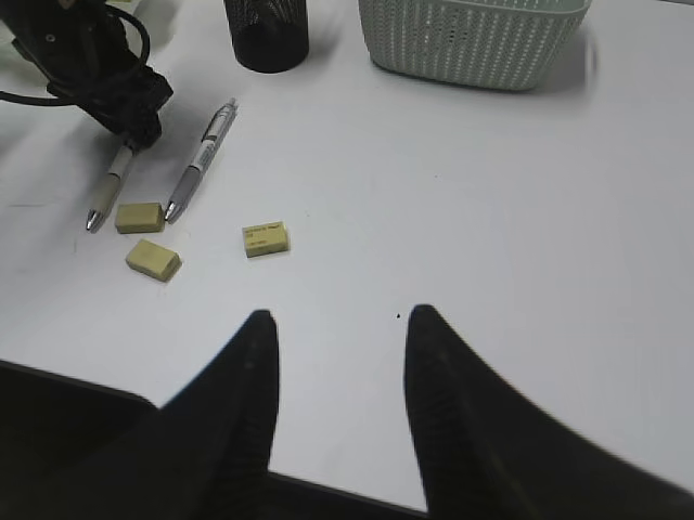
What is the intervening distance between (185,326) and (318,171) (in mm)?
164

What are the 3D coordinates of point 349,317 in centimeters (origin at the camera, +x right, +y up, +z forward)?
(0.1, -5.3, 36.6)

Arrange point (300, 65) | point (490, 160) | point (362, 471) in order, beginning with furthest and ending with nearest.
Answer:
1. point (300, 65)
2. point (490, 160)
3. point (362, 471)

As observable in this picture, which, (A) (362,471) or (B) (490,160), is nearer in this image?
(A) (362,471)

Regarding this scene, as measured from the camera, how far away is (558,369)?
34.6 cm

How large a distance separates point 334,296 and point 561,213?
192 millimetres

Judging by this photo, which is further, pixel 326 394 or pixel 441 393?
pixel 326 394

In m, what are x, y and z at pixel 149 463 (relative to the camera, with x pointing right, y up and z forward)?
(-0.024, -0.027, 0.065)

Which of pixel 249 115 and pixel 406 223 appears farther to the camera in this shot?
pixel 249 115

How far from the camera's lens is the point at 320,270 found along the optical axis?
0.39 m

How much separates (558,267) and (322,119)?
23.5 cm

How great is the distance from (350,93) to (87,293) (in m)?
0.28

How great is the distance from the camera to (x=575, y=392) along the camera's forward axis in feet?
1.11

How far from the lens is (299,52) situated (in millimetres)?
518

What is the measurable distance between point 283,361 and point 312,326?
3.1 cm

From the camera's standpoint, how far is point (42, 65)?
348 millimetres

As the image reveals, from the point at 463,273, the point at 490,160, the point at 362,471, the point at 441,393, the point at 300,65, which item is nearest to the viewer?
the point at 441,393

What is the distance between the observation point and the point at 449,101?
49.5cm

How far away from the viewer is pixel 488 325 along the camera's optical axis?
364 mm

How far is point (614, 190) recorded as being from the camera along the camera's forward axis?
0.43 m

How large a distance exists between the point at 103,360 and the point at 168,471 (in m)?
0.32

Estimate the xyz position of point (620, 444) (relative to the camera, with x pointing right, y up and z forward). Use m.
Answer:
(0.163, -0.122, 0.320)

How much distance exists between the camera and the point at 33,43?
1.087 ft
